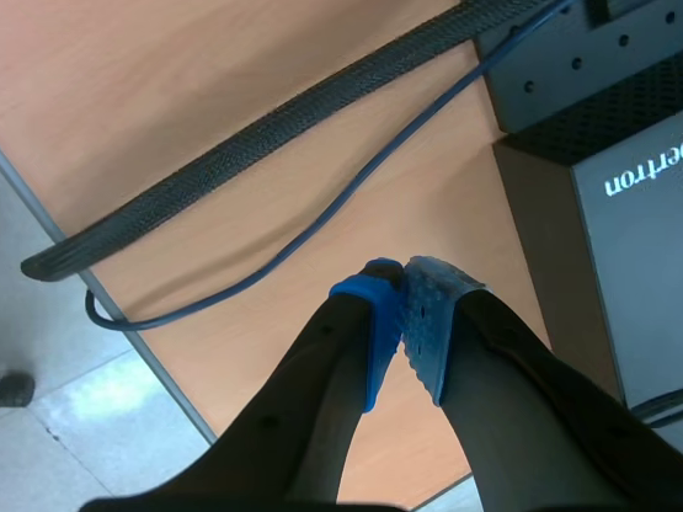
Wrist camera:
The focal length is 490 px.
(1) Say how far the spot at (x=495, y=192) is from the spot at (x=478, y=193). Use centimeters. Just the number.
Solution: 1.1
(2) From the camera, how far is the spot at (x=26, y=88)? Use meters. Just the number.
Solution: 0.228
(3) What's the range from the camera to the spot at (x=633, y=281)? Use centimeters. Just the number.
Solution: 23.4
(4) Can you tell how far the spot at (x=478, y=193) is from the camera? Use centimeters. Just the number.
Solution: 28.7
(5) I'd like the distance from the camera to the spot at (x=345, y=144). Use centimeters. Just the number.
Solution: 26.2
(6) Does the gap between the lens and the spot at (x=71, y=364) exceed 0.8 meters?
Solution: Yes.
